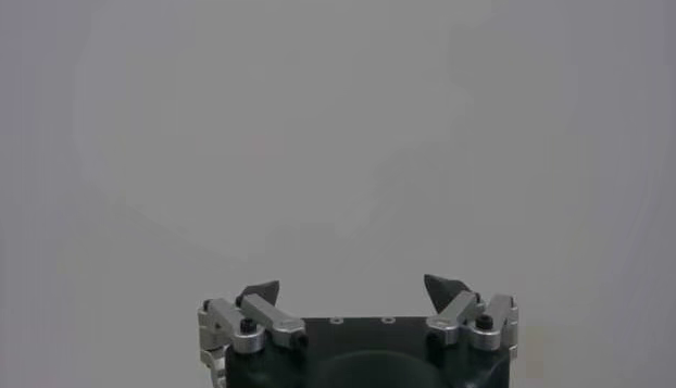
Estimate depth: the spot at pixel (638,257). [centimeters]
44.1 centimeters
Checking: how far is the spot at pixel (468,270) from the spot at pixel (659,362) (centimeters)?
24.4 centimeters
Depth estimate for the spot at pixel (307,140), please. [centimeters]
48.3 centimeters
What's the camera depth reading for the spot at pixel (542,287) (centimeters)?
45.8 centimeters
Estimate the camera's range to the spot at pixel (468,270). [centimeters]
47.3 centimeters
